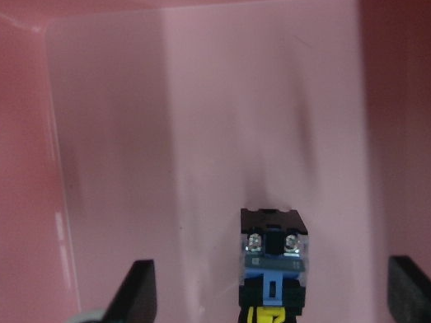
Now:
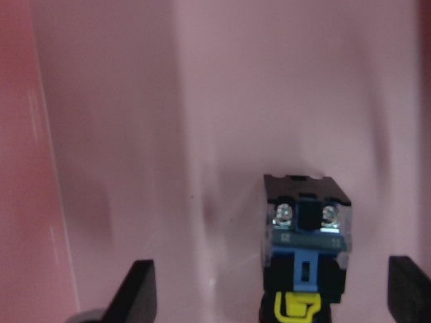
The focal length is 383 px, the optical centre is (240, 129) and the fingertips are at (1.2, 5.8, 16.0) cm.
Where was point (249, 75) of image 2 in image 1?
[228, 127]
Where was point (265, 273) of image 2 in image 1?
[240, 291]
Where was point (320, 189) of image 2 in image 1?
[284, 221]
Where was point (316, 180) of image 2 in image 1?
[284, 212]
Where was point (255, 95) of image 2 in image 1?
[233, 143]
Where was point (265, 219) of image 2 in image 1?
[241, 246]
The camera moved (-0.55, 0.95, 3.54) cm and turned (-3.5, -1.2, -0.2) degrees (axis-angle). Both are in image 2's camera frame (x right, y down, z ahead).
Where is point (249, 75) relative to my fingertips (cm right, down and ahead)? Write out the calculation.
Same point in image 1: (228, 127)
Lens distortion: small
With the camera's turn undone = (228, 127) rotated by (3.5, 1.2, 0.2) degrees = (236, 104)
Parallax in y = 104 - 75 = 29 px
Pixels from centre = 104 - 129 = -25 px
Depth = (focal length * move down - pixels from centre * move ahead) / parallax = (383 * 0.95 - (-25) * 3.54) / 29 = (363.85 - (-88.5)) / 29 = 452.35 / 29 = 15.6 cm
Right of the camera = (x - centre x) * depth / focal length = (249 - 240) * 15.6 / 383 = 0.4 cm
Down from the camera = (y - centre y) * depth / focal length = (75 - 129) * 15.6 / 383 = -2.2 cm
Offset = (right, down, depth) - fingertips = (0.4, -2.2, 15.6) - (1.2, 5.8, 16.0) = (-0.8, -8.0, -0.4) cm
Would the fingertips close on that exact spot? no
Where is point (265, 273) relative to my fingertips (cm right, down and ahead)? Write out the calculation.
Same point in image 1: (240, 291)
Lens distortion: small
With the camera's turn undone = (240, 291) rotated by (3.5, 1.2, 0.2) degrees = (247, 264)
Parallax in x = 247 - 265 = -18 px
Pixels from centre = 247 - 240 = 7 px
Depth = (focal length * move right - pixels from centre * move ahead) / parallax = (383 * (-0.55) - 7 * 3.54) / (-18) = (-210.65 - 24.78) / (-18) = -235.43 / (-18) = 13.1 cm
Right of the camera = (x - centre x) * depth / focal length = (265 - 240) * 13.1 / 383 = 0.9 cm
Down from the camera = (y - centre y) * depth / focal length = (273 - 129) * 13.1 / 383 = 4.9 cm
Offset = (right, down, depth) - fingertips = (0.9, 4.9, 13.1) - (1.2, 5.8, 16.0) = (-0.3, -0.9, -2.9) cm
Would the fingertips close on that exact spot? maybe
